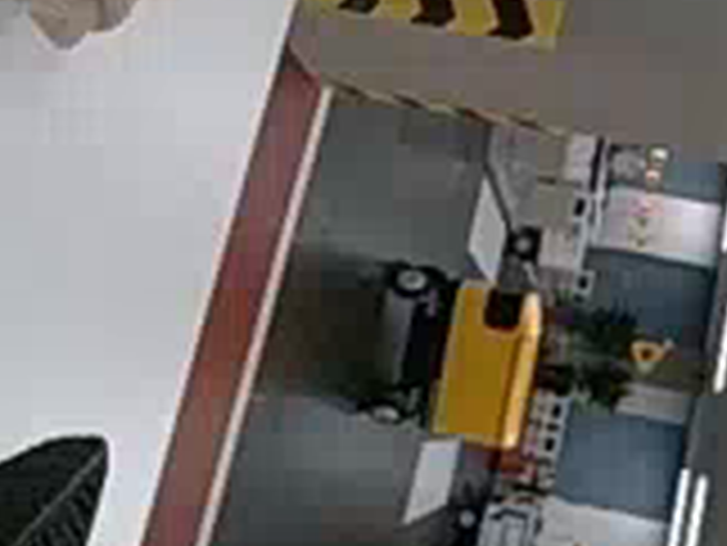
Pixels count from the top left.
### Distance of pixel [381, 33] from the lens? Roughly is fine. Say it as you would aloud.
Two hundred forty-eight centimetres

### What's the z-distance of pixel [255, 200] from the camera? Roughly is fine. Say it as you would aloud.
Two hundred eighty-seven centimetres

### What is the depth value of pixel [214, 494]? Roughly is fine. Say it as you would aloud.
Three hundred seven centimetres

### What's the z-distance of pixel [553, 151] from the camera? Roughly is fine. Say it as you would aloud.
Six hundred eighty-six centimetres

